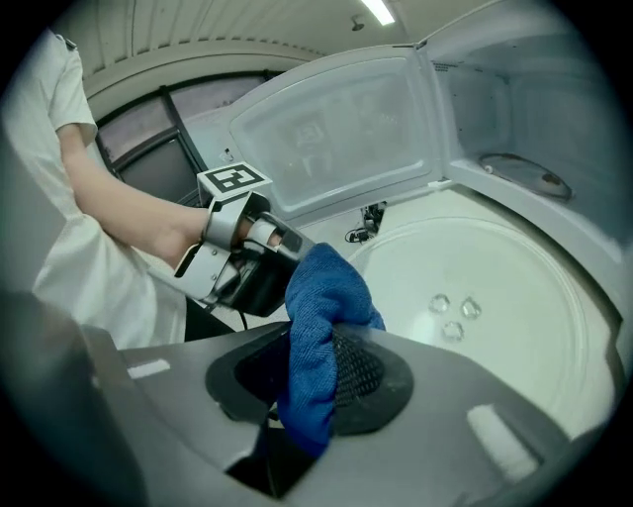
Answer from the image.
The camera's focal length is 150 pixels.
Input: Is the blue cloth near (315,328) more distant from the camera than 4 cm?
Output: Yep.
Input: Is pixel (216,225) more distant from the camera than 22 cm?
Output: Nope.
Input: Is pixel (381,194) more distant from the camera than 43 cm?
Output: Nope.
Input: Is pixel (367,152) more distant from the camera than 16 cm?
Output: Yep.
